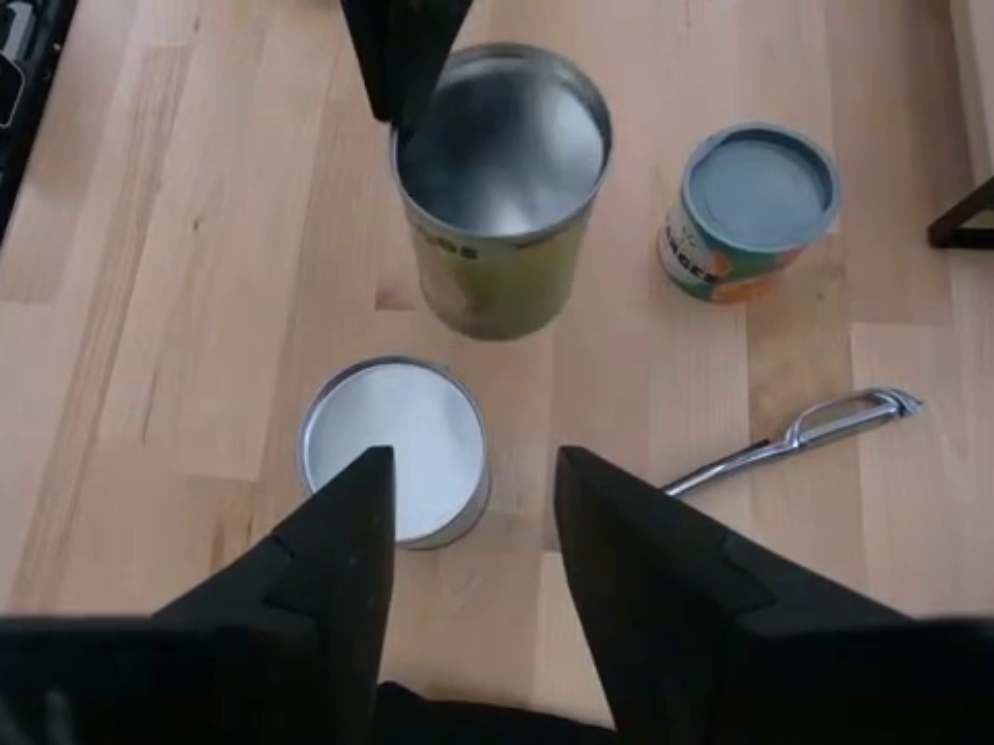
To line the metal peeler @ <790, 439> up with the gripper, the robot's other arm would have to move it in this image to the left.
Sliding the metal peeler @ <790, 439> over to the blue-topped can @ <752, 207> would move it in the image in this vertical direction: up.
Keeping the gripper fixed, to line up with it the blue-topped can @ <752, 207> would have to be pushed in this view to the left.
